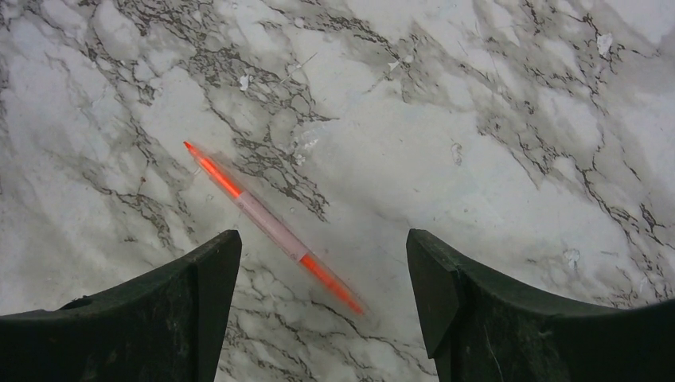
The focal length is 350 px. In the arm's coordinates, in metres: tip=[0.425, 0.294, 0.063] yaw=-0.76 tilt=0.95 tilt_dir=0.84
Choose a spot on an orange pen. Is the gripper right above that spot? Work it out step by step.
Orange pen: at (268, 223)
Going straight down, the gripper lands at: (330, 231)
Offset right in the image ~ -0.033 m
Offset up in the image ~ 0.004 m
Image right, in the arm's axes = (cos(yaw), sin(yaw)) = (cos(-0.76), sin(-0.76)) = (0.725, -0.689)
Image up, in the arm's axes = (-sin(yaw), cos(yaw)) = (0.689, 0.725)
Move = offset right * image right + offset up * image up = -0.033 * (0.725, -0.689) + 0.004 * (0.689, 0.725) = (-0.021, 0.026) m
Target = tip + move = (0.425, 0.294) + (-0.021, 0.026) = (0.404, 0.320) m
Distance to move = sqrt((-0.021)**2 + 0.026**2) = 0.033 m
Lined up (within 0.02 m)? 0.033 >= 0.02, so no
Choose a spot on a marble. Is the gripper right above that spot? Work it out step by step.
Marble: at (460, 118)
Going straight down, the gripper lands at: (330, 231)
Offset right in the image ~ 0.073 m
Offset up in the image ~ 0.063 m
Image right, in the arm's axes = (cos(yaw), sin(yaw)) = (cos(-0.76), sin(-0.76)) = (0.725, -0.689)
Image up, in the arm's axes = (-sin(yaw), cos(yaw)) = (0.689, 0.725)
Move = offset right * image right + offset up * image up = 0.073 * (0.725, -0.689) + 0.063 * (0.689, 0.725) = (0.096, -0.005) m
Target = tip + move = (0.425, 0.294) + (0.096, -0.005) = (0.521, 0.289) m
Distance to move = sqrt(0.096**2 + (-0.005)**2) = 0.096 m
Lined up (within 0.02 m)? 0.096 >= 0.02, so no
